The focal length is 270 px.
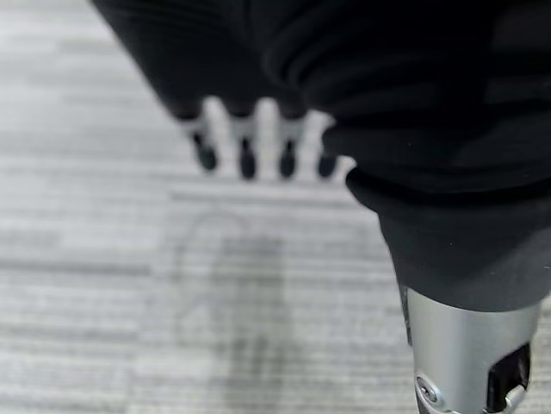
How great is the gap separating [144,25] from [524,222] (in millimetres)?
116

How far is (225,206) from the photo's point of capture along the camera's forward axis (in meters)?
0.39

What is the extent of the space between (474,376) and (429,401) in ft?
0.10

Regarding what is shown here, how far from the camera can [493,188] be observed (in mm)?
66

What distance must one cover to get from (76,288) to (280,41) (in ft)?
1.34

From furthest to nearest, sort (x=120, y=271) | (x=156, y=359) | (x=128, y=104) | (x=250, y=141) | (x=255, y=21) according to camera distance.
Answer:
(x=128, y=104) > (x=120, y=271) > (x=156, y=359) > (x=250, y=141) > (x=255, y=21)

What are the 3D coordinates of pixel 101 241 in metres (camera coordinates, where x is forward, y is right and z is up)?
(0.372, -0.248, -0.026)

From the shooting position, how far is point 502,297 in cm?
8.1

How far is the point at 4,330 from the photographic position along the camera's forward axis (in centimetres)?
33.0

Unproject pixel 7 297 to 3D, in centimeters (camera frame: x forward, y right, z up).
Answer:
(34.5, -35.4, -9.6)

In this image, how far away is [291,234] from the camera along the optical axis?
0.37 m

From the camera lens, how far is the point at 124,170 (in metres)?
0.41

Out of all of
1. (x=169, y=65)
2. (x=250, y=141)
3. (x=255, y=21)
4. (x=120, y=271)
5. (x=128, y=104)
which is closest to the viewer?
(x=255, y=21)

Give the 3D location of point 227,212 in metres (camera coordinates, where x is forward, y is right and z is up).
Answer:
(0.385, -0.077, 0.015)

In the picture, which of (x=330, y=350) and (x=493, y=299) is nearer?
(x=493, y=299)

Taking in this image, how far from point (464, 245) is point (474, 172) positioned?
0.85 inches

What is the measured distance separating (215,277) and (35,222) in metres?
0.27

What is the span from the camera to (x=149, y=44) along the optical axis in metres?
0.08

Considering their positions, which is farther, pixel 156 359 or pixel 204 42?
pixel 156 359

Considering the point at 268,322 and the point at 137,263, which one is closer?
the point at 268,322

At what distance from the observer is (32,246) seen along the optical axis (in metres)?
0.37

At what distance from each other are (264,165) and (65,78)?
16.16 inches

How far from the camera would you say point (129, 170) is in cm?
41.3
